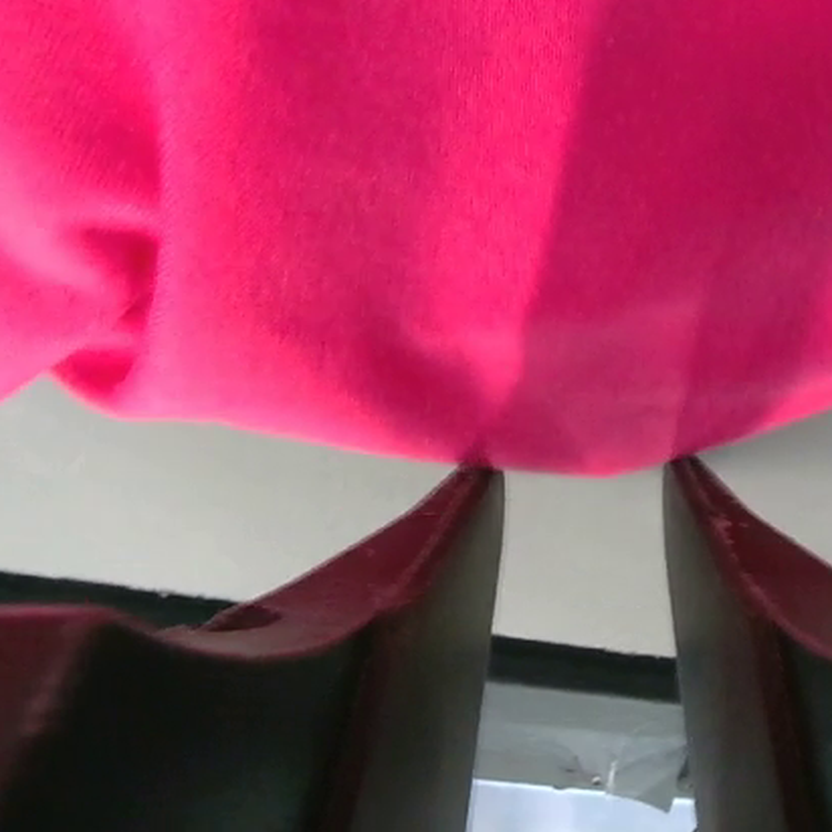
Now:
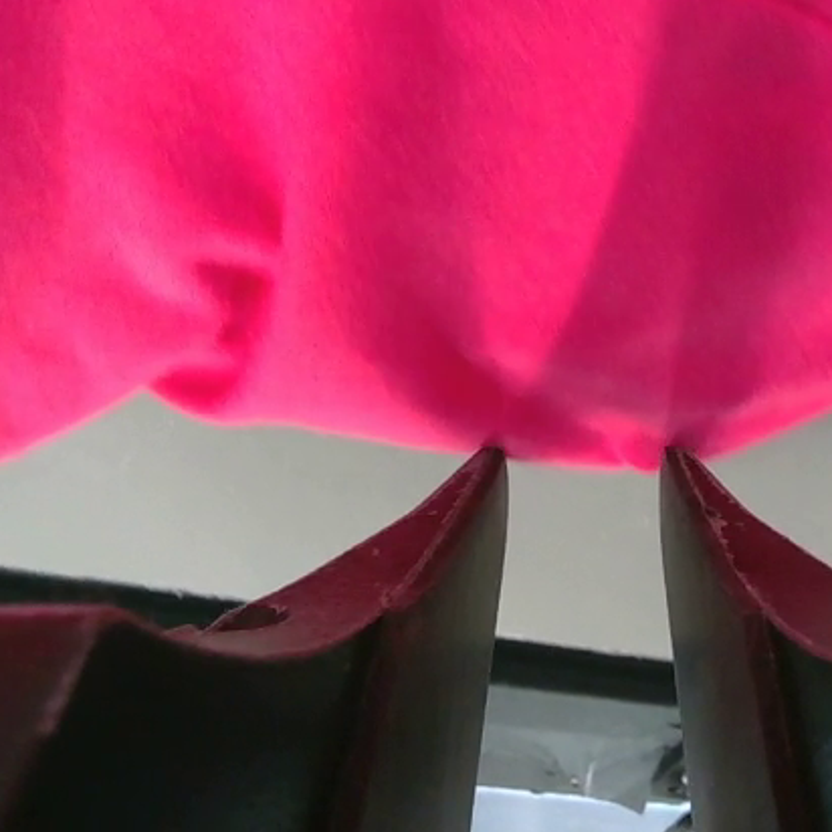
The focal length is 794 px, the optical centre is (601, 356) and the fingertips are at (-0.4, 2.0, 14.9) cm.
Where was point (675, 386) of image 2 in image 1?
[671, 380]
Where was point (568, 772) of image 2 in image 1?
[589, 770]
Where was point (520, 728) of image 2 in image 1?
[536, 726]
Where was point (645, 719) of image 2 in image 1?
[666, 718]
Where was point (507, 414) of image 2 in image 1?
[473, 408]
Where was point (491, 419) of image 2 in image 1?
[452, 414]
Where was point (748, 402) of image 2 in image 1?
[758, 391]
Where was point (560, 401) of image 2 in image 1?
[541, 389]
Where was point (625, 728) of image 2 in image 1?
[646, 726]
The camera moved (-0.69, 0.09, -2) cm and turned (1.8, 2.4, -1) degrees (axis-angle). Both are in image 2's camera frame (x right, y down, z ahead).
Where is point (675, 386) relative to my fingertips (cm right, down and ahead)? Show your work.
In image 1: (671, 380)
Lens distortion: small
Without the rotation = (671, 380) rotated by (-1.8, -2.4, 1) degrees = (637, 406)
Shift in x = 637 − 675 = -38 px
Pixels from centre = 637 − 601 = 36 px
Depth = (focal length × move right − pixels from centre × move ahead) / shift = (794 × (-0.69) − 36 × (-2)) / (-38) = (-547.86 − (-72)) / (-38) = -475.86 / (-38) = 12.5 cm
Right of the camera = (x − centre x) × depth / focal length = (675 − 601) × 12.5 / 794 = 1.2 cm
Down from the camera = (y − centre y) × depth / focal length = (386 − 356) × 12.5 / 794 = 0.5 cm
From the fingertips = (right, down, depth) − fingertips = (1.2, 0.5, 12.5) − (-0.4, 2.0, 14.9) = (1.6, -1.5, -2.4) cm
Between the fingers? no
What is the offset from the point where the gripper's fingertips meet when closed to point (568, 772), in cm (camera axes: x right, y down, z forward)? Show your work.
In image 1: (589, 770)
Lens distortion: small
Without the rotation = (589, 770) rotated by (-1.8, -2.4, 1) degrees = (548, 802)
Shift in y = 802 − 772 = 30 px
Pixels from centre = 802 − 356 = 446 px
Depth = (focal length × move down − pixels from centre × move ahead) / shift = (794 × 0.09 − 446 × (-2)) / 30 = (71.46 − (-892)) / 30 = 963.46 / 30 = 32.1 cm
Right of the camera ≈ -1.4 cm
Down from the camera ≈ 17.0 cm
From the fingertips = (right, down, depth) − fingertips = (-1.4, 17.0, 32.1) − (-0.4, 2.0, 14.9) = (-1.0, 15.0, 17.2) cm
Between the fingers? no
